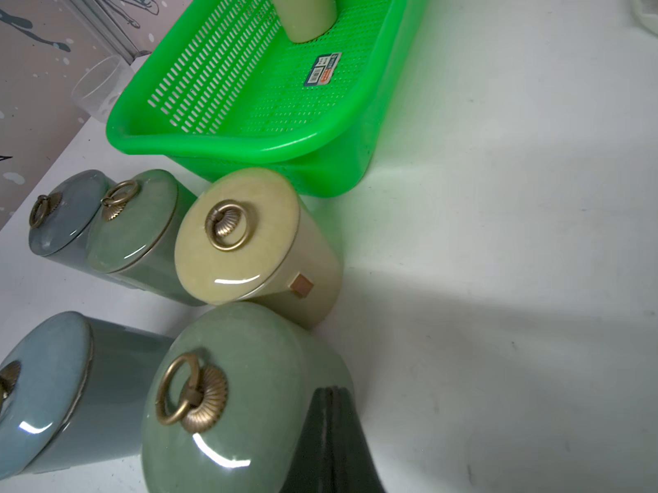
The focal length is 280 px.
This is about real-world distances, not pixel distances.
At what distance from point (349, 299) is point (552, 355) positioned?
0.12 m

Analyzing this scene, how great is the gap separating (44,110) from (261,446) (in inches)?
30.24

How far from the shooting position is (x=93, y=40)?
59.9 cm

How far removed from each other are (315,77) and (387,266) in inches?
9.84

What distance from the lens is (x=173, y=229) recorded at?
0.612 feet

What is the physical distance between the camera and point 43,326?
0.17m

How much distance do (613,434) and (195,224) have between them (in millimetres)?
232

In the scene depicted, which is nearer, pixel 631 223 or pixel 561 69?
pixel 631 223

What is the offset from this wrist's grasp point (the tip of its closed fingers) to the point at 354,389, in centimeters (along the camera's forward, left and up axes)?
(8.2, -1.6, -3.6)

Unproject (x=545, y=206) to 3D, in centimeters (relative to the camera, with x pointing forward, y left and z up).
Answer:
(18.7, -14.7, 2.6)

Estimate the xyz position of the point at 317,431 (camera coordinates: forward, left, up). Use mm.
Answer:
(73, 3, -45)

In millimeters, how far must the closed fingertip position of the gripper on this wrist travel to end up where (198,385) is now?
53

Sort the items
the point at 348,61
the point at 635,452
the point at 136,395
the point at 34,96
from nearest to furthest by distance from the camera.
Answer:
the point at 635,452 < the point at 136,395 < the point at 348,61 < the point at 34,96

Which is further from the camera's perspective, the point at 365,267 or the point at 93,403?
the point at 365,267

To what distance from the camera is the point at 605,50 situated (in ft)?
0.73

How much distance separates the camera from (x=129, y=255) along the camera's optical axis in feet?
0.58

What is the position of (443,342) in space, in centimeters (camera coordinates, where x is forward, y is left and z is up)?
(17.3, -7.2, -5.6)

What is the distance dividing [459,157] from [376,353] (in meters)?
0.16

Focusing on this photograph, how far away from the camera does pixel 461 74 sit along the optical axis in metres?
0.26

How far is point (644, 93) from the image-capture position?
0.645ft

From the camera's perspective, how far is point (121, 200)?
0.18 m

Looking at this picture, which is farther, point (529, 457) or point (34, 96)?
point (34, 96)

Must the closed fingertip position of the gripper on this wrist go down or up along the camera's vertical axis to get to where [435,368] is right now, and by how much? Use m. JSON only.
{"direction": "down", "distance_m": 0.019}

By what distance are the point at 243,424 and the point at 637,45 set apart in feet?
1.18

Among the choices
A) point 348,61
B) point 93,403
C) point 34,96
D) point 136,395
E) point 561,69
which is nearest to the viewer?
point 93,403

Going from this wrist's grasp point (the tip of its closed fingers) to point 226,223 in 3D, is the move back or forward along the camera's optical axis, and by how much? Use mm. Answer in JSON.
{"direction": "forward", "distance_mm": 45}

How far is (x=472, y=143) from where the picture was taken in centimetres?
22.7
